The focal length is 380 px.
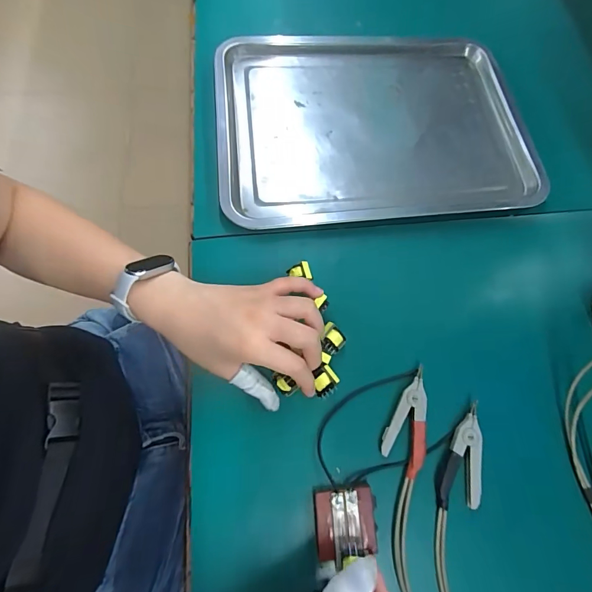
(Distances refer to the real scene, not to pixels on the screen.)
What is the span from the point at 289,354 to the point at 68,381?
0.725ft

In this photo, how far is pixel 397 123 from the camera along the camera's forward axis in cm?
46.3

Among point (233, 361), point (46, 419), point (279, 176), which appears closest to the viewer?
point (233, 361)

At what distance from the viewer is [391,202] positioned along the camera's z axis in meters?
0.417

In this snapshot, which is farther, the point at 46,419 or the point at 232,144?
the point at 232,144

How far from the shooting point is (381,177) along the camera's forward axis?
0.437 metres

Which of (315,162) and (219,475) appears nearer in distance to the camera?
(219,475)

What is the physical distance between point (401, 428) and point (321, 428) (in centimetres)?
7.5

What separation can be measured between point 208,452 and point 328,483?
11.1cm

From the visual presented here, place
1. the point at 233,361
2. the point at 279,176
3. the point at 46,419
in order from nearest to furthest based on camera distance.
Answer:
the point at 233,361 < the point at 46,419 < the point at 279,176

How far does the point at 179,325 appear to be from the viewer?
33.0cm

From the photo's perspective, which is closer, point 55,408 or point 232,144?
point 55,408

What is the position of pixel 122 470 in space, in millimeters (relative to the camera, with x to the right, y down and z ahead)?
(-173, 172, 411)

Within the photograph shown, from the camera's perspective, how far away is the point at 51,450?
1.173 ft

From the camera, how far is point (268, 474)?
36.2 cm

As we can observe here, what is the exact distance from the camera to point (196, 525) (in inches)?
13.70

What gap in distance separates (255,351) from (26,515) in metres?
0.232

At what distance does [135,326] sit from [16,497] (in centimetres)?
20.1

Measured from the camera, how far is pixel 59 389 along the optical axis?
0.375 m

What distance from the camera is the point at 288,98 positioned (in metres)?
0.470

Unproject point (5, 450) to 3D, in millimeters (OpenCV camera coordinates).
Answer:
(-231, 121, 332)

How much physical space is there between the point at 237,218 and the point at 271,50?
0.260 m

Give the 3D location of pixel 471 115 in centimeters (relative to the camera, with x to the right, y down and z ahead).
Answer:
(23.7, -24.3, 47.9)
